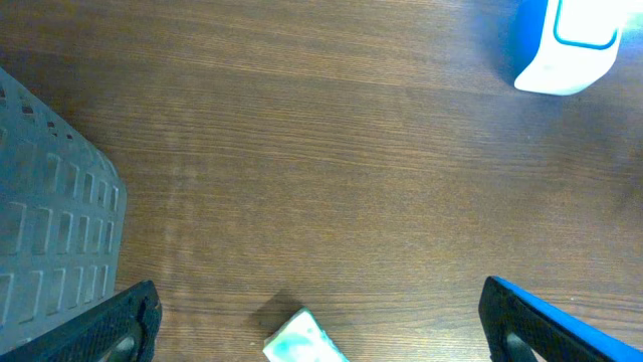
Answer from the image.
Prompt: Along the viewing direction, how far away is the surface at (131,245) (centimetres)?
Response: Somewhere near 32.7 centimetres.

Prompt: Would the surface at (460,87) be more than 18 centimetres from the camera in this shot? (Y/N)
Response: Y

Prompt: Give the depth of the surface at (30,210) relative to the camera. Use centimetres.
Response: 18.1 centimetres or so.

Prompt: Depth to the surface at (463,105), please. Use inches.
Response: That's 15.8 inches.

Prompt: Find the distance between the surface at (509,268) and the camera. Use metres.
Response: About 0.362 metres.

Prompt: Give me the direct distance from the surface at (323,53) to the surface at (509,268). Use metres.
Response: Looks like 0.330 metres.

